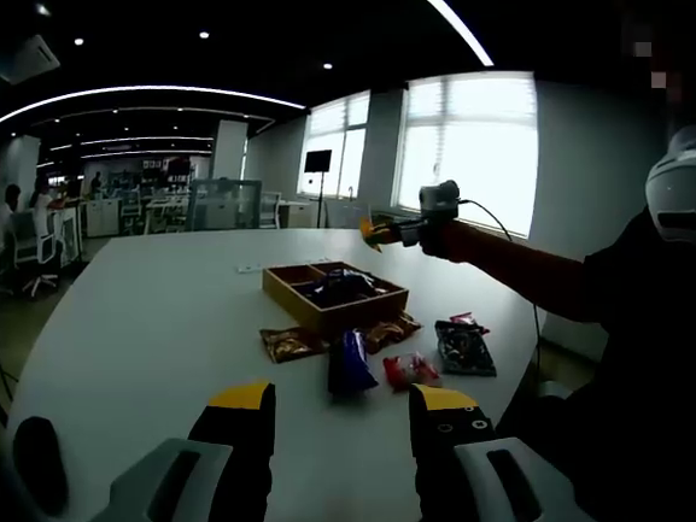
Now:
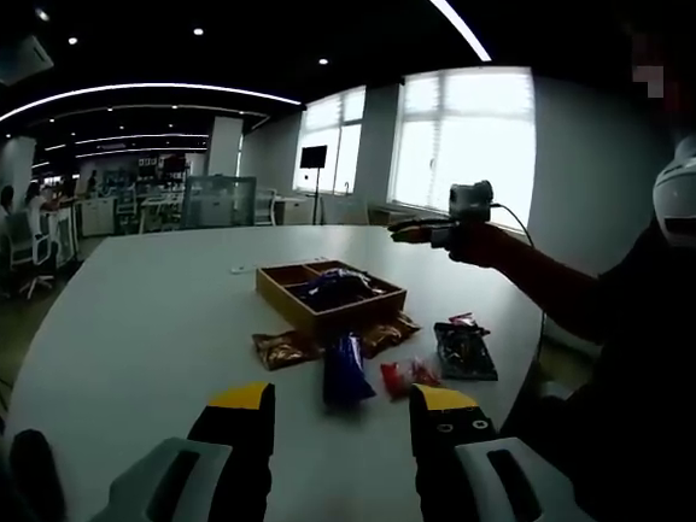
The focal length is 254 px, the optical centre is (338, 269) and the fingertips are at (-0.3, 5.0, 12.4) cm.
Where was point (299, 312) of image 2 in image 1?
[305, 309]
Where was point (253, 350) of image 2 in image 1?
[261, 344]
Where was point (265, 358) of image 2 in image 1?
[273, 352]
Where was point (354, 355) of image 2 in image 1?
[358, 348]
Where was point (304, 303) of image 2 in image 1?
[310, 300]
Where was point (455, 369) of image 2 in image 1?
[455, 364]
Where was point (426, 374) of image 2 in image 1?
[427, 368]
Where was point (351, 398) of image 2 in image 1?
[355, 389]
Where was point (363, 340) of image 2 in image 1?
[367, 336]
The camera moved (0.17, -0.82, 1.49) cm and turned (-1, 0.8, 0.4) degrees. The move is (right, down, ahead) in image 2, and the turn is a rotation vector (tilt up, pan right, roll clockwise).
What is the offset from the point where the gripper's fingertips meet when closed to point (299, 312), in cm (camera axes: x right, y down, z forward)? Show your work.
Match in image 1: (305, 309)
Lens distortion: small
With the camera's turn undone = (305, 309) rotated by (1, -0.8, -0.4) degrees = (302, 305)
Disparity in y = 305 - 312 = -7 px, too small to triangulate
Depth ≈ 35.5 cm
Right of the camera ≈ -5.5 cm
Down from the camera ≈ 6.2 cm
From the fingertips = (right, down, depth) - fingertips = (-5.5, 6.2, 35.5) - (-0.3, 5.0, 12.4) = (-5.2, 1.2, 23.1) cm
Would closing now pinch that exact spot? no
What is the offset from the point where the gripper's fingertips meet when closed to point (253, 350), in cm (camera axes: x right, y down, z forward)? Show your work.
Match in image 1: (261, 344)
Lens distortion: small
With the camera's turn undone = (261, 344) rotated by (1, -0.8, -0.4) degrees = (258, 340)
Disparity in y = 340 - 350 = -10 px
Pixels from centre = 340 - 269 = 71 px
Depth = (focal length · move down - pixels from centre · move ahead) / disparity = (254 · (-0.82) - 71 · 1.49) / (-10) = (-208.28 - 105.79) / (-10) = -314.07 / (-10) = 31.4 cm
Right of the camera ≈ -11.3 cm
Down from the camera ≈ 10.8 cm
From the fingertips = (right, down, depth) - fingertips = (-11.3, 10.8, 31.4) - (-0.3, 5.0, 12.4) = (-11.0, 5.8, 19.0) cm
Would closing now pinch that exact spot? no
